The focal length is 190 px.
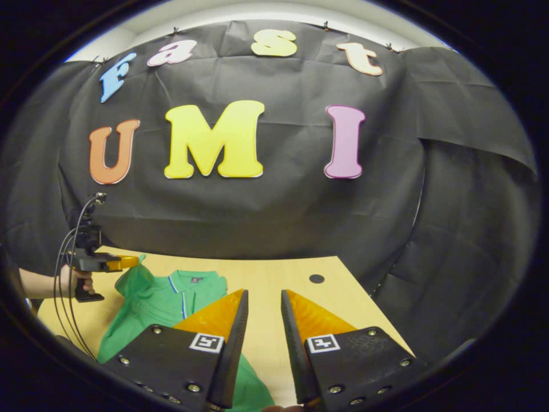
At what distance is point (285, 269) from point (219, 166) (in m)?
0.462

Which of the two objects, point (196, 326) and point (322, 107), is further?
point (322, 107)

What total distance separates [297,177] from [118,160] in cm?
71.1

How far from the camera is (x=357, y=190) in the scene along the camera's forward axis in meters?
0.629

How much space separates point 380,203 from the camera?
651mm

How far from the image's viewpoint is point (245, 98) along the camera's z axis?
526 mm

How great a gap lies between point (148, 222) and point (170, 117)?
46.2 centimetres

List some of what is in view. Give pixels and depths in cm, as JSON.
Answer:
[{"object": "shirt", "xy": [156, 297], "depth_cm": 38.0}]

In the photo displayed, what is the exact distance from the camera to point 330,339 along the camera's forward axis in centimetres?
6.2

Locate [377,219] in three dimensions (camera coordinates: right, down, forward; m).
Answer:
(0.430, 0.060, 0.670)

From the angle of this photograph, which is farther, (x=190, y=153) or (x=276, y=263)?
(x=276, y=263)

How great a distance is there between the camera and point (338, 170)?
59.4cm

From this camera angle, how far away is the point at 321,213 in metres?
0.646

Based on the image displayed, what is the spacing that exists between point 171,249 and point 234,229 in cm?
28.6

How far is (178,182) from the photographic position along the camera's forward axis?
566mm

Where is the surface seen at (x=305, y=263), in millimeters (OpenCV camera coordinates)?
(119, 247, 658)

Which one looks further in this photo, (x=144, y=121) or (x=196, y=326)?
(x=144, y=121)

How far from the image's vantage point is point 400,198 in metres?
0.647
